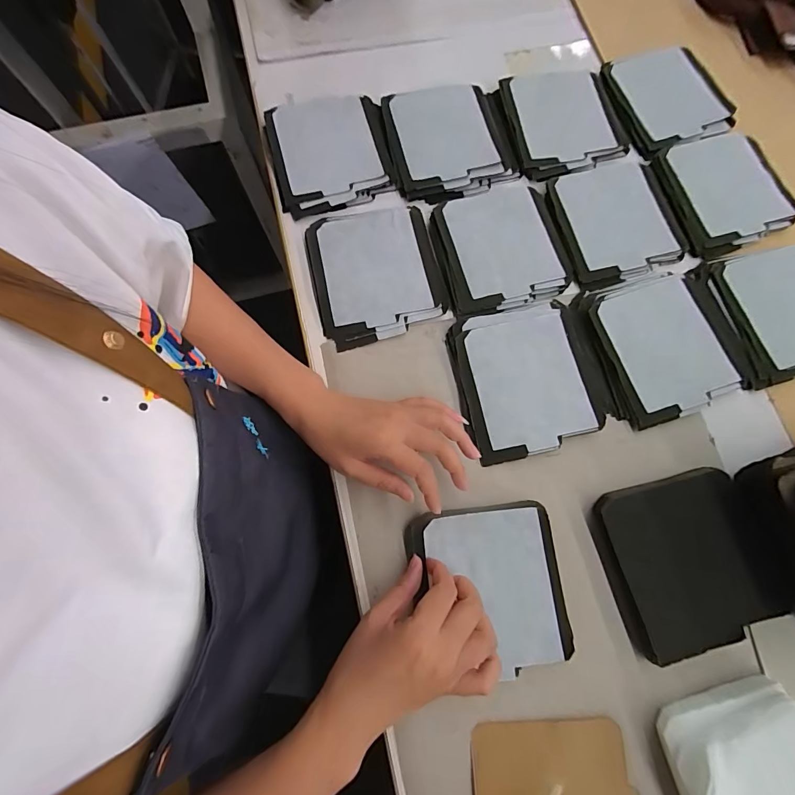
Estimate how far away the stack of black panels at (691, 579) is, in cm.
35.1
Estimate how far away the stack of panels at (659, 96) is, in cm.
48.4
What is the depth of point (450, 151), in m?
0.460
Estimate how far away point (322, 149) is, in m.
0.450
